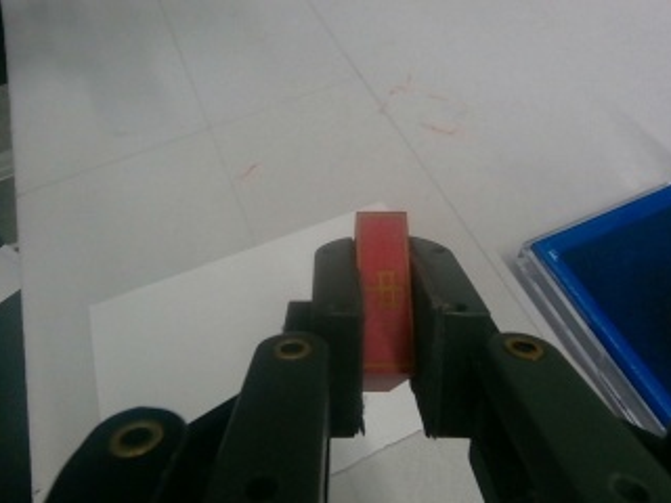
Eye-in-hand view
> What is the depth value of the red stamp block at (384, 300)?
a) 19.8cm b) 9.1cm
b)
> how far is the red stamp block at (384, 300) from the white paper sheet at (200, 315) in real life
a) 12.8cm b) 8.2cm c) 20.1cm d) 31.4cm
a)
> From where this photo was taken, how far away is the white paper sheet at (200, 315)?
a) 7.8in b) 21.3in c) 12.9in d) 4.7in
a)
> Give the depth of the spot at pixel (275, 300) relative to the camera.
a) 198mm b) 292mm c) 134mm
a)
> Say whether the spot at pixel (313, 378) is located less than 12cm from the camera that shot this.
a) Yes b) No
a)
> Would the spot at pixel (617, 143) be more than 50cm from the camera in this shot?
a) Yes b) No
b)
